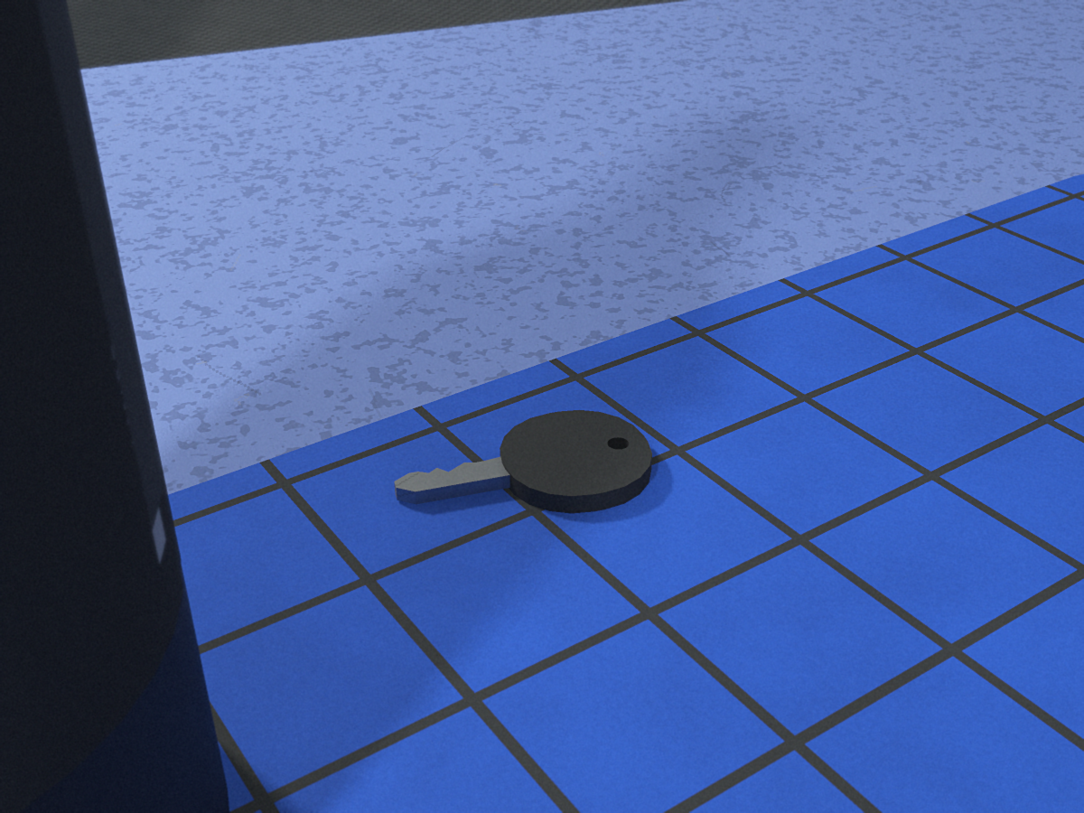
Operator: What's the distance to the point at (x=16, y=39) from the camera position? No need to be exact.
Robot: The camera is 10 centimeters from the point at (x=16, y=39).
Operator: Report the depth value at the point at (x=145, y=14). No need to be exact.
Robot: About 277 centimeters from the camera.
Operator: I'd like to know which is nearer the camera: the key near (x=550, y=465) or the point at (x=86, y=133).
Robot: The point at (x=86, y=133) is closer.
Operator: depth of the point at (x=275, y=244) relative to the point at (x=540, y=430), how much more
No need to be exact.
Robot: 8 centimeters more distance.
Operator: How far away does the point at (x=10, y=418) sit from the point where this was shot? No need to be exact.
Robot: That's 10 centimeters.
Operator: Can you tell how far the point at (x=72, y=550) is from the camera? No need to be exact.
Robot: Looks like 12 centimeters.
